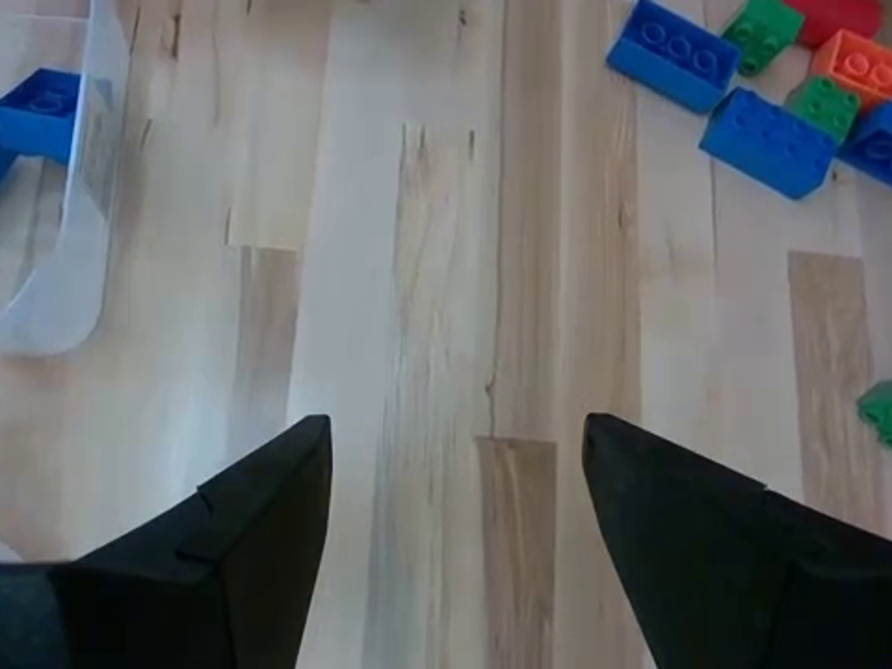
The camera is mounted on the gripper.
To slide the orange block located at [876, 73] to the nearest side edge of the photo, which way should it move, right or left?
1: left
2: right
2
For the shortest reach from an image edge to the orange block located at [876, 73], should the arm enter from the right or left edge?
1: right
2: left
1
